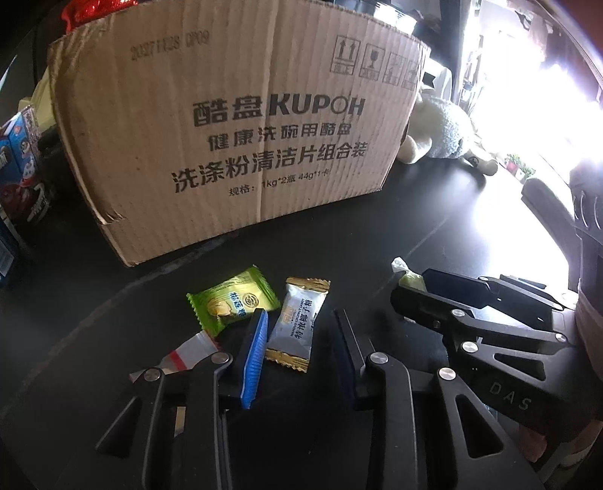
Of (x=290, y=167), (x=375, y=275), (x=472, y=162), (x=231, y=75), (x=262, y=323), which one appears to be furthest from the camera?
(x=472, y=162)

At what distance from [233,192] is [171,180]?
40 millimetres

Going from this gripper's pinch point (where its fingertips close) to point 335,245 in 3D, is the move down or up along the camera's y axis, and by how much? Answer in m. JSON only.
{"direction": "up", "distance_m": 0.042}

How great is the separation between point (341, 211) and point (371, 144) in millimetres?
63

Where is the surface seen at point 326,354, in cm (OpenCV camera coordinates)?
(1.5, 5.5, 12.1)

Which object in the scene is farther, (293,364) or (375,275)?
(375,275)

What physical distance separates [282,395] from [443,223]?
0.221 metres

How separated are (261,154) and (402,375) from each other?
125 millimetres

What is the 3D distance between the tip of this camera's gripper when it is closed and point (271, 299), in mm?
18

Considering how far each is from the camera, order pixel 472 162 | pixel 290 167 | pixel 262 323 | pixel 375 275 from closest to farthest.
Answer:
pixel 262 323 < pixel 290 167 < pixel 375 275 < pixel 472 162

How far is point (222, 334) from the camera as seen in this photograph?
0.387 feet

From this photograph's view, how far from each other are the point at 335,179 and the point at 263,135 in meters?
0.073

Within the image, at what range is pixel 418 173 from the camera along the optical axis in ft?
0.878

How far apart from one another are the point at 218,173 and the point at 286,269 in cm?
7.4

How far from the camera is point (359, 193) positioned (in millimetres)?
198

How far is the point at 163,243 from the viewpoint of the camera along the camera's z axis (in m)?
0.130

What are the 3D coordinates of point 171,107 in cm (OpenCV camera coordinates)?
(-5.5, -6.4, 7.3)

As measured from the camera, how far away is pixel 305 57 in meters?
0.082

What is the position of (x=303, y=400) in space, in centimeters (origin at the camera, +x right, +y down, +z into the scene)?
(0.3, 7.5, 10.5)

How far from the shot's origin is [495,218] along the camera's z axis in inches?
9.83

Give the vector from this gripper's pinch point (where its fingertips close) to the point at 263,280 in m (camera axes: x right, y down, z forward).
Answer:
(-0.021, -0.020, 0.009)

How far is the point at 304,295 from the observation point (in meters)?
0.133

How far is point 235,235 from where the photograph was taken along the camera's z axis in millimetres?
163

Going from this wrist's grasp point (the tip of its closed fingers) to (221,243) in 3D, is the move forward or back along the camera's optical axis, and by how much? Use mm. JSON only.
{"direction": "forward", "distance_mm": 26}

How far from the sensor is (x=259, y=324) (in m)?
0.103

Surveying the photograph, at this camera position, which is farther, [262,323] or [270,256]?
[270,256]

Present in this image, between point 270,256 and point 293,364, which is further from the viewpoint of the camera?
point 270,256
